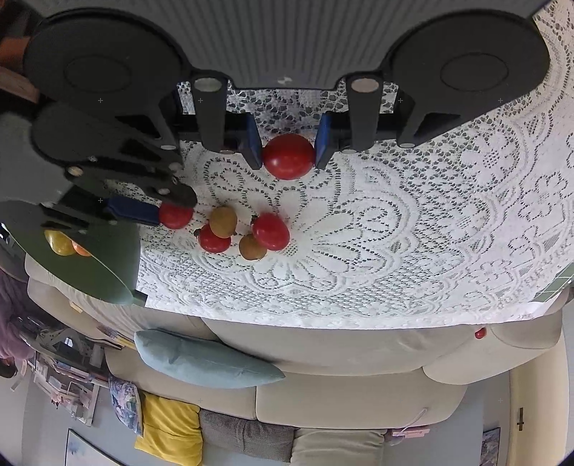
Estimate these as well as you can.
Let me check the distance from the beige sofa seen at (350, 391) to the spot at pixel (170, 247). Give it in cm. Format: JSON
{"value_cm": 105.4}
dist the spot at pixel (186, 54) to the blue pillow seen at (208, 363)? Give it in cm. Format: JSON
{"value_cm": 77.4}
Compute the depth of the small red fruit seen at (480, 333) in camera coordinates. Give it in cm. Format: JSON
{"value_cm": 52.3}
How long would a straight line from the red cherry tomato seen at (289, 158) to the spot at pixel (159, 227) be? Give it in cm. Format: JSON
{"value_cm": 20.6}
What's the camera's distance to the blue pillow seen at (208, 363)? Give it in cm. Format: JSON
{"value_cm": 66.3}
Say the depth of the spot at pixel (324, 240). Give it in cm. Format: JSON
{"value_cm": 26.1}
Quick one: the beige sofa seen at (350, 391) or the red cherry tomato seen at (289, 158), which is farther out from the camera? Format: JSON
{"value": "beige sofa"}
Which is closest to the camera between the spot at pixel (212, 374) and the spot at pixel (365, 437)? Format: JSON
{"value": "spot at pixel (212, 374)"}
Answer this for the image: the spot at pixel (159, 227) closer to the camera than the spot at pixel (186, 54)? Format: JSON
{"value": false}
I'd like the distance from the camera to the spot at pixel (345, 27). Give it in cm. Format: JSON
{"value_cm": 4.0}
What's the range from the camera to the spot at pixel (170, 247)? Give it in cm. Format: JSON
{"value_cm": 31.0}
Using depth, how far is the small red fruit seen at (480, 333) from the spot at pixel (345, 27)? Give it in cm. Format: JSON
{"value_cm": 76.5}
